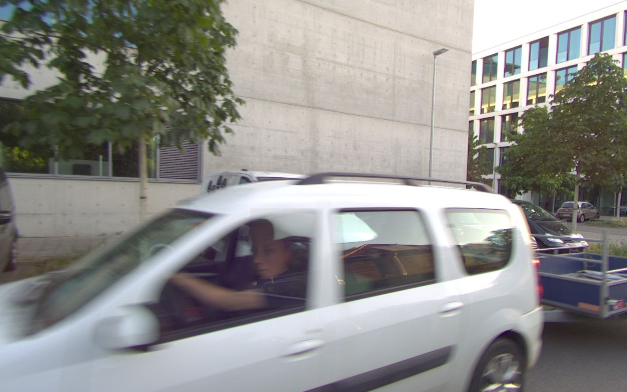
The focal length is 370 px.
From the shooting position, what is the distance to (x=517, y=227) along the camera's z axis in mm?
3070

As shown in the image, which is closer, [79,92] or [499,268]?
[499,268]

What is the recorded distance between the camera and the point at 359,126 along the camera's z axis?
566 inches

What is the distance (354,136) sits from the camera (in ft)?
46.7

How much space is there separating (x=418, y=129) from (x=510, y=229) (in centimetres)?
1386

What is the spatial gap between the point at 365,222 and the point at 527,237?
1649 millimetres

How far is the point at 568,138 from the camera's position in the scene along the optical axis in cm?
1097

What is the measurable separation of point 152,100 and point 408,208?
4.01 m

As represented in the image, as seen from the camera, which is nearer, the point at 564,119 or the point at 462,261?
the point at 462,261

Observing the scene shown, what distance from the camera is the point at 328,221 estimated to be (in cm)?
204

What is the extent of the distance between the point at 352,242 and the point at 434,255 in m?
0.73

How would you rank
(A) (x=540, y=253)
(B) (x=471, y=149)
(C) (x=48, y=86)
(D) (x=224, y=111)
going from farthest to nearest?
(B) (x=471, y=149)
(D) (x=224, y=111)
(C) (x=48, y=86)
(A) (x=540, y=253)

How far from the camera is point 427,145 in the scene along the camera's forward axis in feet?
51.8

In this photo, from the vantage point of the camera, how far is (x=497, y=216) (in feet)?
8.82

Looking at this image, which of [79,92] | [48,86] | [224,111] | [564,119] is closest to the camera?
[48,86]

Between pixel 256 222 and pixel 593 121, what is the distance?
12.3 metres

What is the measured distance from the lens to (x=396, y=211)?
227cm

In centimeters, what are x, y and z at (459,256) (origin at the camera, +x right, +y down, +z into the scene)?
(107, 43, 271)

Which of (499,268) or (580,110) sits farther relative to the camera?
(580,110)

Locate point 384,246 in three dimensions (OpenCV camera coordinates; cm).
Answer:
(40, 28, 210)

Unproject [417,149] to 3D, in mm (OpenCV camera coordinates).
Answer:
(4417, -1898, 15840)

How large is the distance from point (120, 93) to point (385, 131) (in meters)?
12.0

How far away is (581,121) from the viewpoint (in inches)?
455
